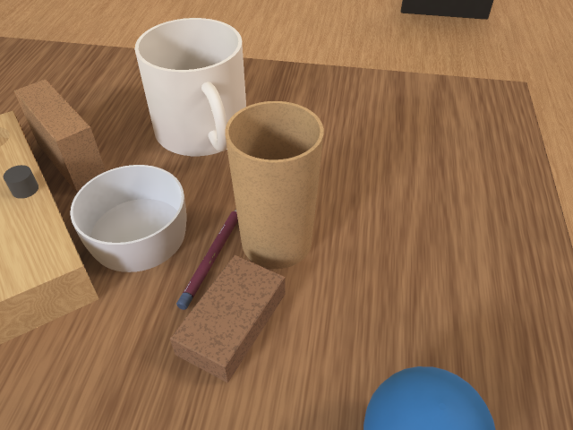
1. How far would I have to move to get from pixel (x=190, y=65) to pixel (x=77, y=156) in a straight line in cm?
15.0
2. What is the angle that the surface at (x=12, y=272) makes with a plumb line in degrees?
90
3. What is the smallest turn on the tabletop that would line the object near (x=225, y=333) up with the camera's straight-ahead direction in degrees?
28
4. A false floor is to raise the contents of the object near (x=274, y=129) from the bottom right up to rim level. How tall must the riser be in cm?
10.6
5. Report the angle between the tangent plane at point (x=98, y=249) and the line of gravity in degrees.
3
